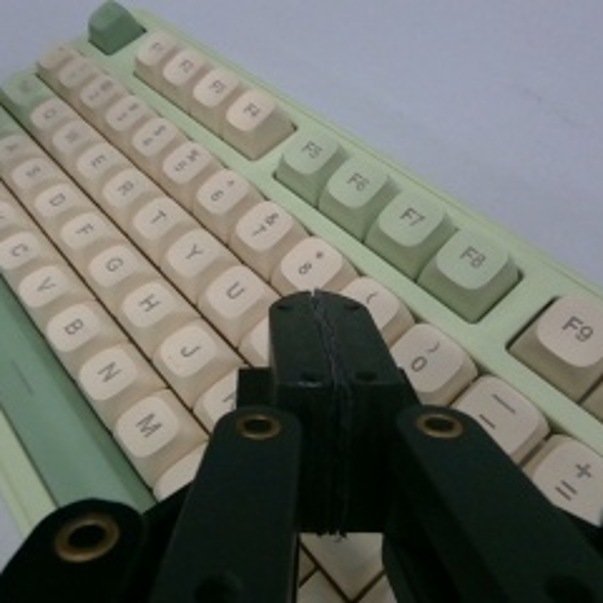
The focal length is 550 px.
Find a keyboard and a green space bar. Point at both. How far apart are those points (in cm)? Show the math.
Keyboard: at (134, 194), depth ≈ 17.1 cm
Green space bar: at (76, 456), depth ≈ 12.8 cm
Gap across the image ≈ 7.0 cm
Depth gap = 17.1 - 12.8 = 4.3 cm
Distance = √(gap across the image² + depth gap²) = √(7.0² + 4.3²) = 8.2 cm
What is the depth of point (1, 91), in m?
0.22
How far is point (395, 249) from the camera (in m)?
0.14
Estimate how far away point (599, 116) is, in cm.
20.5
